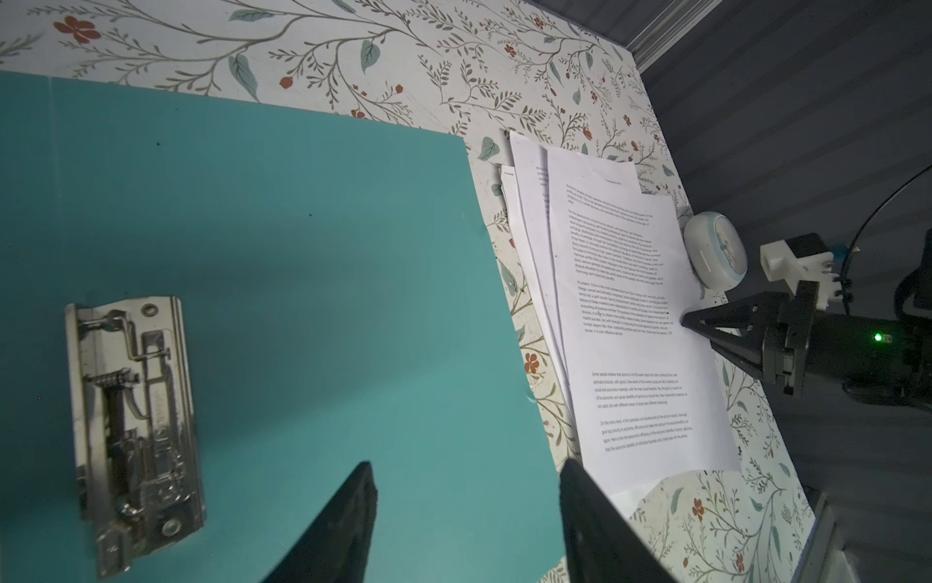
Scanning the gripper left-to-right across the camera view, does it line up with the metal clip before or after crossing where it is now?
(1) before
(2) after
1
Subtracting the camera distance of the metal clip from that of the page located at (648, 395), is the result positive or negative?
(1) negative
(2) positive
2
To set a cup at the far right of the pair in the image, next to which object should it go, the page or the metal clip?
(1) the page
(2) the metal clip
1
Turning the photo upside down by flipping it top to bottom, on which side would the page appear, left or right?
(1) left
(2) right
2
